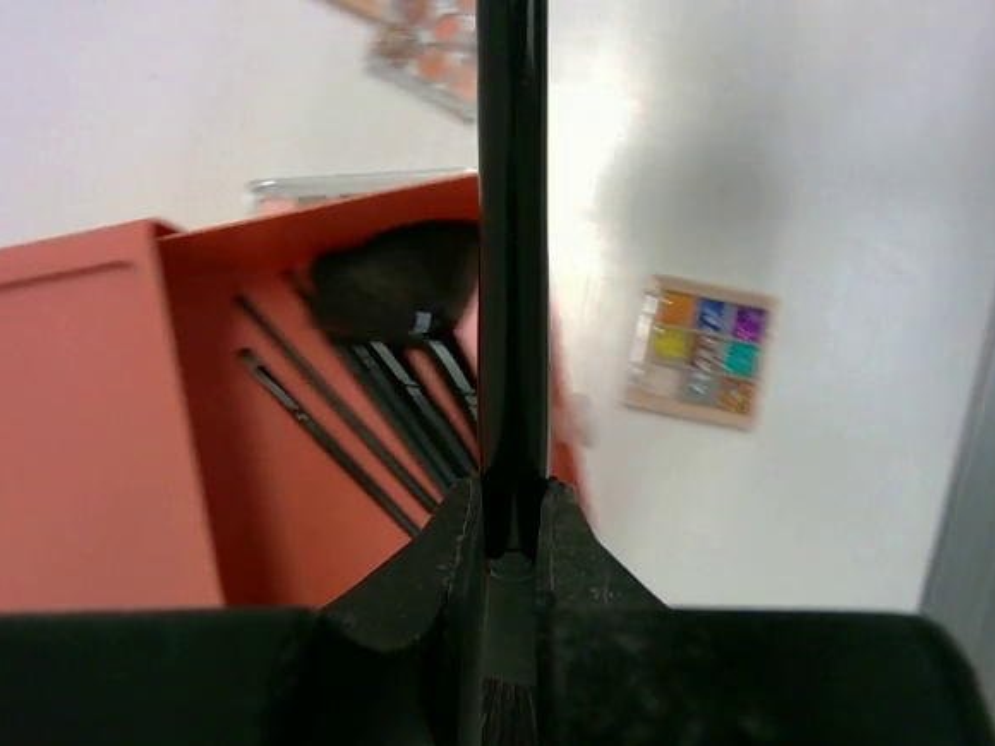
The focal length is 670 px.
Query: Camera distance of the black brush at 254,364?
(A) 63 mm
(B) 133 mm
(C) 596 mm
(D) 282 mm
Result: D
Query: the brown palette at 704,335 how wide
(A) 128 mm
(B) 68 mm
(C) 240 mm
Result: B
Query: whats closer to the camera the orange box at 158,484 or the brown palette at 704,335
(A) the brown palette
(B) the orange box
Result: B
